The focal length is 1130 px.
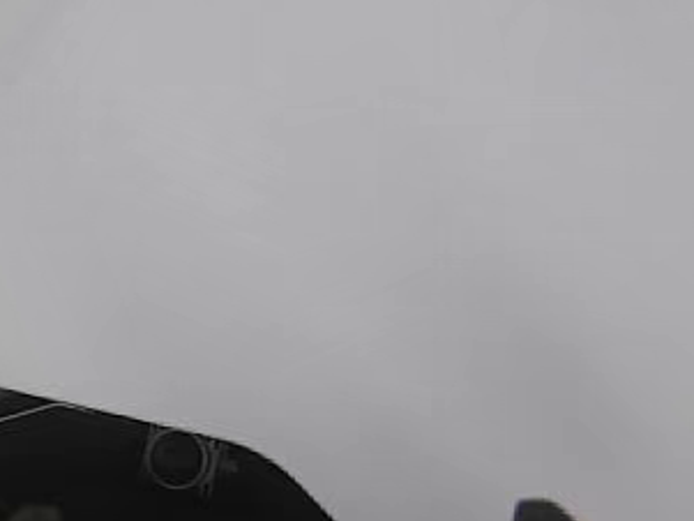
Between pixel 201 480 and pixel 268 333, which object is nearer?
pixel 268 333

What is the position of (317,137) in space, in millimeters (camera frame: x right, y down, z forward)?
(-9, -38, 353)

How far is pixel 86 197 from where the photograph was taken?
362 millimetres

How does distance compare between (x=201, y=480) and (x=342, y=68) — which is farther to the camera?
(x=201, y=480)

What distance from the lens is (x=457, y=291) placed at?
1.128ft

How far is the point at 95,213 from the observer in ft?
1.185

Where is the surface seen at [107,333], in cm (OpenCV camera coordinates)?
(-7.7, 2.3, 35.8)

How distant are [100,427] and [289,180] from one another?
698 mm

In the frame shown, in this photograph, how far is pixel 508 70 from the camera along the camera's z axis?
1.135 feet

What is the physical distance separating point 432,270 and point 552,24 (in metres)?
0.082

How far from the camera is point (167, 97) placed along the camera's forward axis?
1.182 ft

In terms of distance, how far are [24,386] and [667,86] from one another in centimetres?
21.9

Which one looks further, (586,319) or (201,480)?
(201,480)

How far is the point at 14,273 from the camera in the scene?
0.364m

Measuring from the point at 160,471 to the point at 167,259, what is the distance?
0.613 metres

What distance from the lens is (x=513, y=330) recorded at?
341 mm

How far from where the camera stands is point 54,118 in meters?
0.365

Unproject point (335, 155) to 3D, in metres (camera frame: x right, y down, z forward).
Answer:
(-0.004, -0.032, 0.352)

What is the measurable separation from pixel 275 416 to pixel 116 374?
53 millimetres

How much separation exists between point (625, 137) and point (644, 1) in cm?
4.0

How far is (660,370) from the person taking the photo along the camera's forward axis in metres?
0.334
